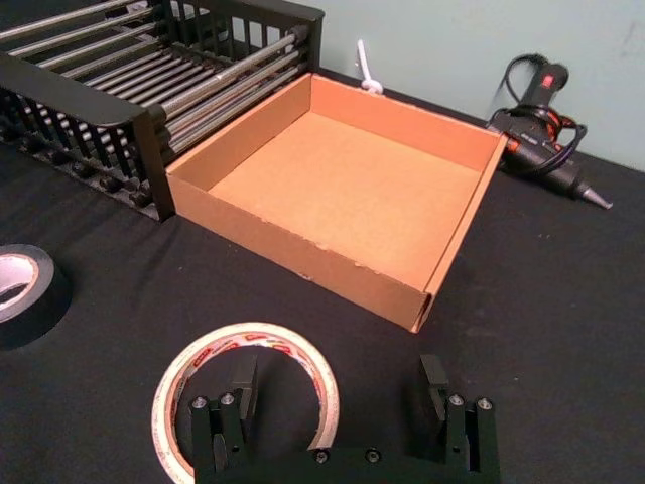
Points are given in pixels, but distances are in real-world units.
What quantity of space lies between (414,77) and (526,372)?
350 millimetres

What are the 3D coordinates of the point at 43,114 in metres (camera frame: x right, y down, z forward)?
(-0.261, -0.124, 0.364)

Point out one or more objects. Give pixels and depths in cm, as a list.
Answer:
- white tape (249, 334): 22.9 cm

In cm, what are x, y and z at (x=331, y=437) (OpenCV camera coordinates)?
(0.3, 9.3, 19.5)

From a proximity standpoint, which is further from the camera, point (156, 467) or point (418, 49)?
point (418, 49)

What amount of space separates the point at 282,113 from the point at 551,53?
262mm

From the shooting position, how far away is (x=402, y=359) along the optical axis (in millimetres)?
231

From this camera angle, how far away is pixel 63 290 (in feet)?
0.777

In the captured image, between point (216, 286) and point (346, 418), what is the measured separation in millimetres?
116

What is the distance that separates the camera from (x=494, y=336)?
24.5 cm

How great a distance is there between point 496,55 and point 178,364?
1.328 feet

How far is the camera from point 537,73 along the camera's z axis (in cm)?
37.3

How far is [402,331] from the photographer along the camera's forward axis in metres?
0.244

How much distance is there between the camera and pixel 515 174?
1.176 feet

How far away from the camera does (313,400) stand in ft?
0.695

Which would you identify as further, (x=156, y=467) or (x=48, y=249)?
(x=48, y=249)

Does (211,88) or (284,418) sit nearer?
(284,418)

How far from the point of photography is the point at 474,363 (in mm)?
232
